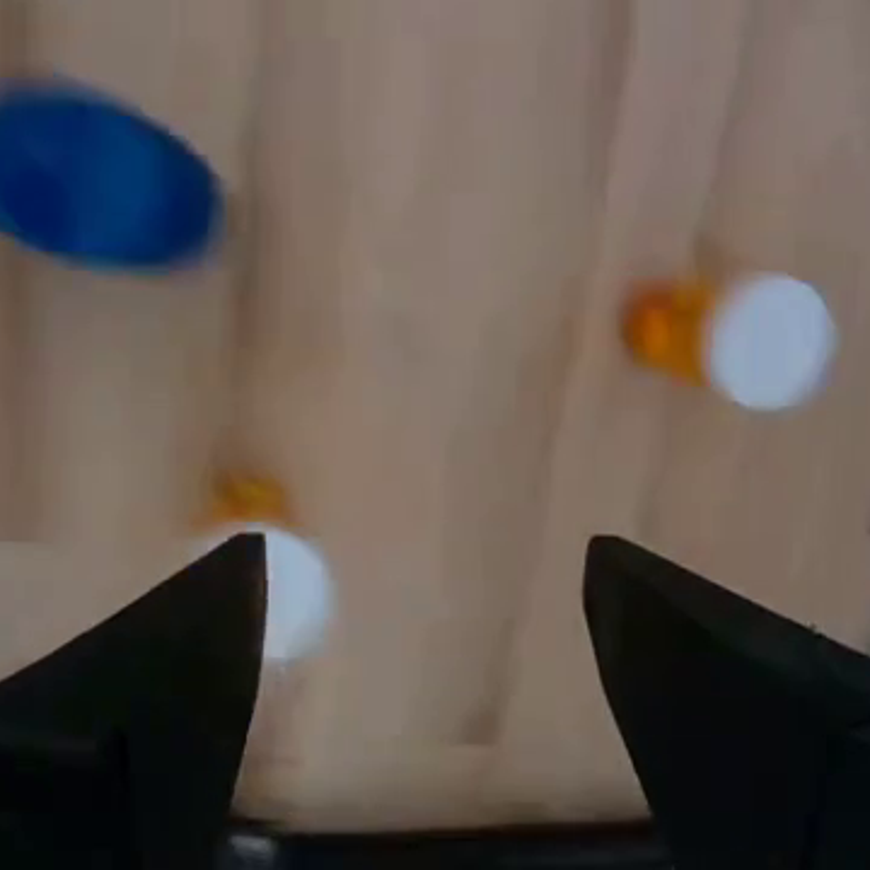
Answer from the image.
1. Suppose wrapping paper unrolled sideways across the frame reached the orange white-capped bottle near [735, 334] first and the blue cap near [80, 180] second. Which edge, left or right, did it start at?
Right.
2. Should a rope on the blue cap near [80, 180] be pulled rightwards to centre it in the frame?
Yes.
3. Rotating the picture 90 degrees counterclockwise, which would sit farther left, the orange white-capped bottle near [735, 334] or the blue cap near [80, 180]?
The blue cap.
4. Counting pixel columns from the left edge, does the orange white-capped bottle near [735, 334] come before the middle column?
No.
